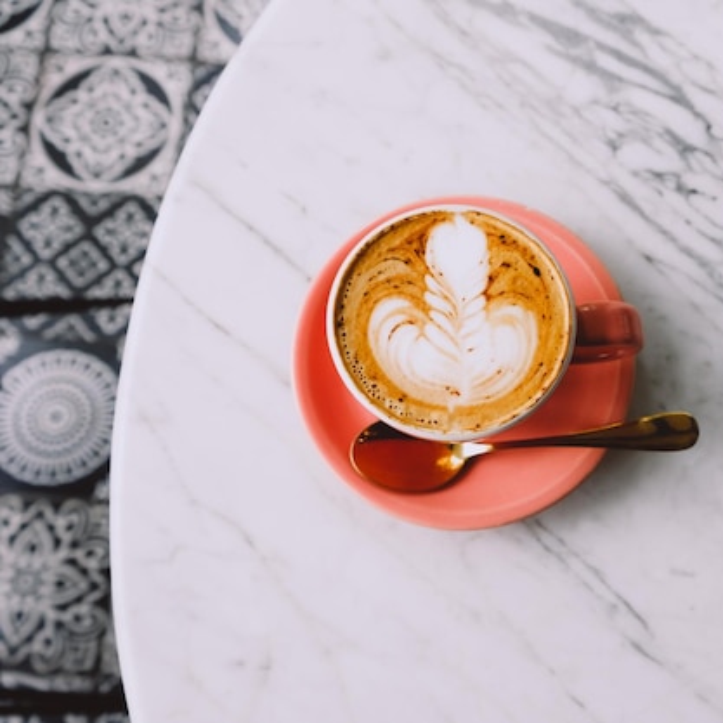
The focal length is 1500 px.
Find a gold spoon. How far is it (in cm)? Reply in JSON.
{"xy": [451, 456], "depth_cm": 59.9}
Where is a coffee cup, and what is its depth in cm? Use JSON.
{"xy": [462, 323], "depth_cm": 58.1}
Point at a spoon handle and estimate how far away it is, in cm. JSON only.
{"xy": [625, 436], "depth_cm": 58.8}
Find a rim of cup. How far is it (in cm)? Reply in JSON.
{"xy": [358, 252], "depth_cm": 58.0}
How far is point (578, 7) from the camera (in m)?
0.654
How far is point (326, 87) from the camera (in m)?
0.640
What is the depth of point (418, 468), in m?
0.596
